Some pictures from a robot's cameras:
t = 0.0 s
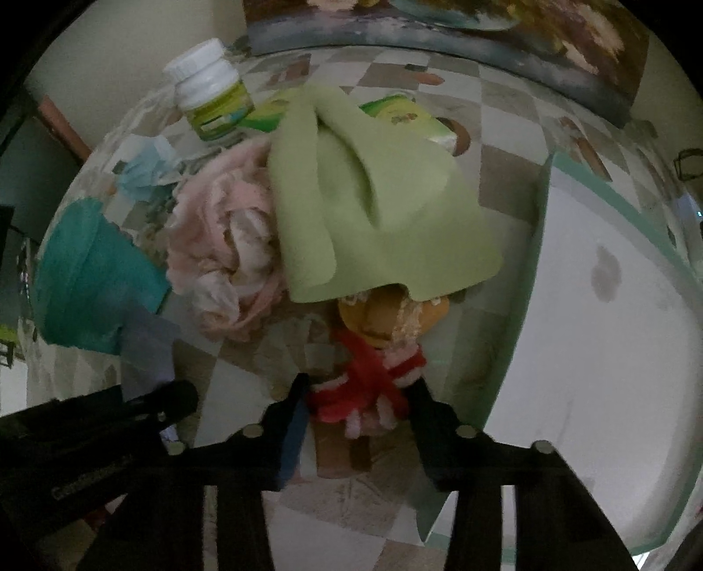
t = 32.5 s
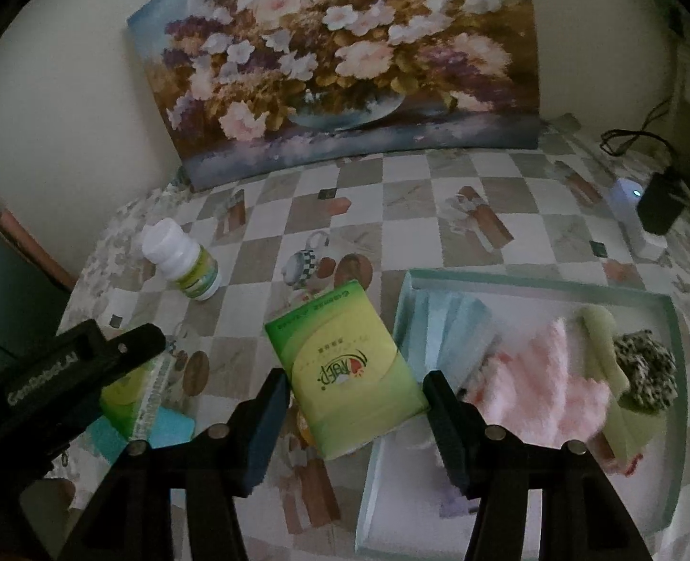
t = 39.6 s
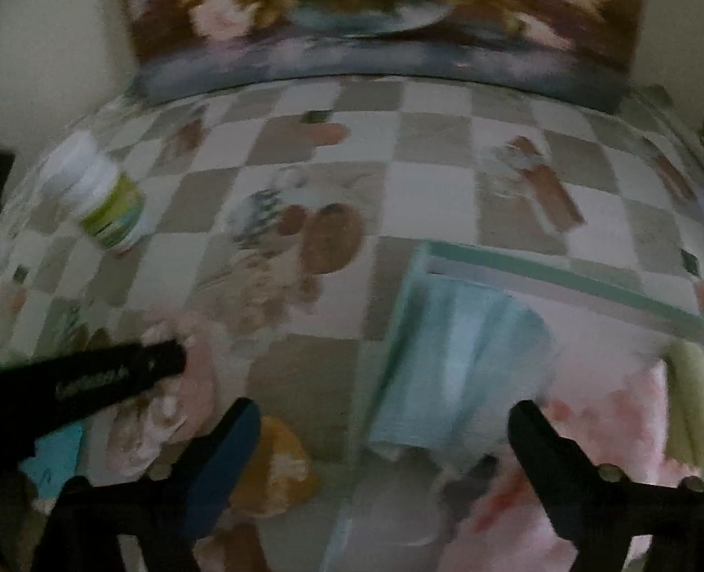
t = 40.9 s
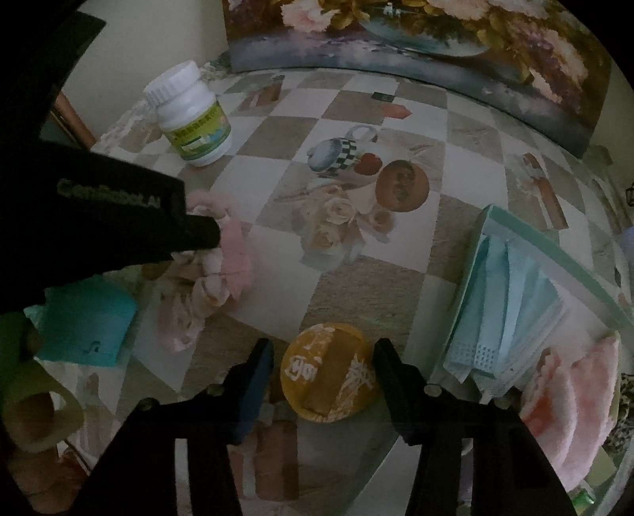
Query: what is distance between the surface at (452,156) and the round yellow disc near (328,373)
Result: Approx. 20 centimeters
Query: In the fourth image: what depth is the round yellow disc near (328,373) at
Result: Approx. 12 centimeters
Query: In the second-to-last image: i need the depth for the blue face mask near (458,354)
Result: Approx. 14 centimeters
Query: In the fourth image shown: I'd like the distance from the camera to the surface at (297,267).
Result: Approx. 15 centimeters
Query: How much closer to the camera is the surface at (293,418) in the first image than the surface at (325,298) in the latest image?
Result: 6 centimeters
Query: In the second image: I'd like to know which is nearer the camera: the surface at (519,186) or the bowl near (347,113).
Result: The surface at (519,186)
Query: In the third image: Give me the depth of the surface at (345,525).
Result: Approx. 14 centimeters
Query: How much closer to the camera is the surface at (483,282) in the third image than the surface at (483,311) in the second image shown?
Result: 5 centimeters
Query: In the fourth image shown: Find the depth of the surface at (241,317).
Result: Approx. 15 centimeters
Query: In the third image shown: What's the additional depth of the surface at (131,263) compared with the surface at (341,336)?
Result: Approx. 5 centimeters
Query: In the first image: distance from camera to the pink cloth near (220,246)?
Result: Approx. 11 centimeters
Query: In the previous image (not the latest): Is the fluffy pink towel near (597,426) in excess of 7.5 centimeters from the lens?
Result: Yes
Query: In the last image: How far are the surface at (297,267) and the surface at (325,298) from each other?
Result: Approx. 3 centimeters
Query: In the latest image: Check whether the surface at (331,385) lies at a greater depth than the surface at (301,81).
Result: No
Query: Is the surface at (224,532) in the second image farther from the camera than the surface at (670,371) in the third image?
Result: No
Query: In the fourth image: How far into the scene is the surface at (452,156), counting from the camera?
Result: Approx. 17 centimeters
